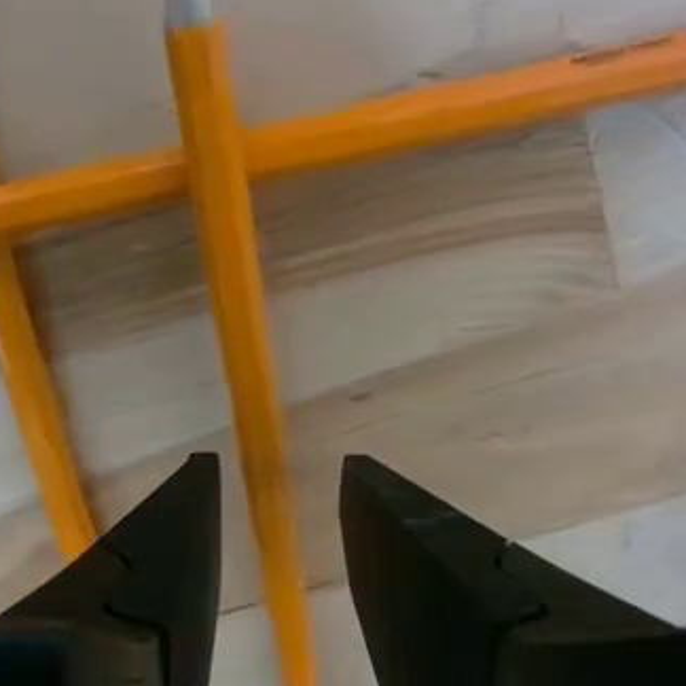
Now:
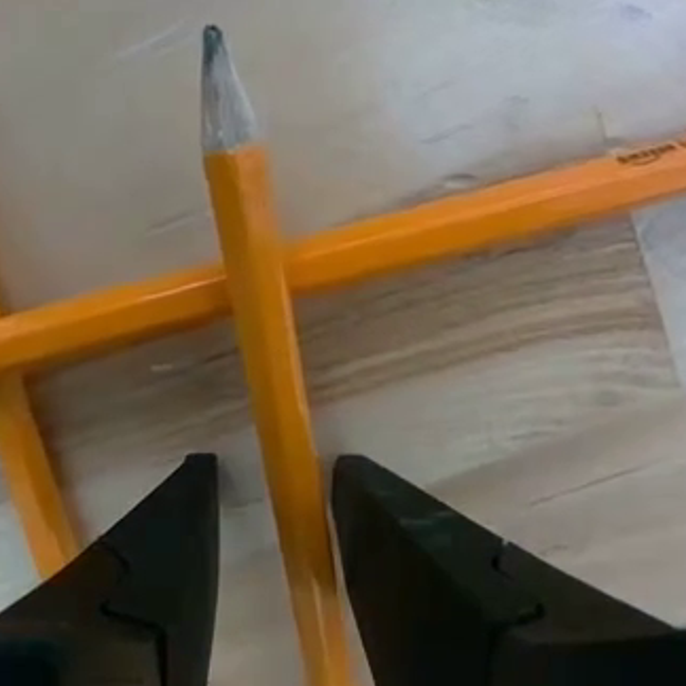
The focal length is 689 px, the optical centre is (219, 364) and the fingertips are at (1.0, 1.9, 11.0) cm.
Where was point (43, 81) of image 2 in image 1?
out of view
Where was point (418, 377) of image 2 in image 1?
[381, 268]
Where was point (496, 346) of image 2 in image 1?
[453, 241]
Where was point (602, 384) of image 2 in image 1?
[548, 282]
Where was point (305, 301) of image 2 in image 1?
[272, 188]
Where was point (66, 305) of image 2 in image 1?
[50, 179]
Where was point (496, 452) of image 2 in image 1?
[447, 342]
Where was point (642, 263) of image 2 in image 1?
[592, 167]
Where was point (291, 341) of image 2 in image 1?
[246, 231]
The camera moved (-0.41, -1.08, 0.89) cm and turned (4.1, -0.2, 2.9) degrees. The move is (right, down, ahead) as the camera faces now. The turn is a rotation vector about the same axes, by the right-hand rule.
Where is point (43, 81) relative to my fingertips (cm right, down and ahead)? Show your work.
In image 1: out of view, so can't triangulate
Estimated depth: about 9.0 cm
Right of the camera = (x - centre x) * depth / focal length = (43 - 219) * 9.0 / 689 = -2.3 cm
Down from the camera = (y - centre y) * depth / focal length = (81 - 364) * 9.0 / 689 = -3.7 cm
From the fingertips = (right, down, depth) - fingertips = (-2.3, -3.7, 9.0) - (1.0, 1.9, 11.0) = (-3.3, -5.6, -2.0) cm
Would closing now pinch that exact spot? no
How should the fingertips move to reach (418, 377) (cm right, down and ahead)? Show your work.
In image 1: (381, 268)
Lens distortion: small
With the camera's turn undone = (381, 268) rotated by (-4.1, 0.2, -2.9) degrees = (378, 310)
Parallax in y = 310 - 377 = -67 px
Pixels from centre = 310 - 364 = -54 px
Depth = (focal length * move down - pixels from centre * move ahead) / parallax = (689 * (-1.08) - (-54) * 0.89) / (-67) = (-744.12 - (-48.06)) / (-67) = -696.06 / (-67) = 10.4 cm
Right of the camera = (x - centre x) * depth / focal length = (418 - 219) * 10.4 / 689 = 3.0 cm
Down from the camera = (y - centre y) * depth / focal length = (377 - 364) * 10.4 / 689 = 0.2 cm
From the fingertips = (right, down, depth) - fingertips = (3.0, 0.2, 10.4) - (1.0, 1.9, 11.0) = (2.0, -1.7, -0.6) cm
Would closing now pinch that exact spot? maybe
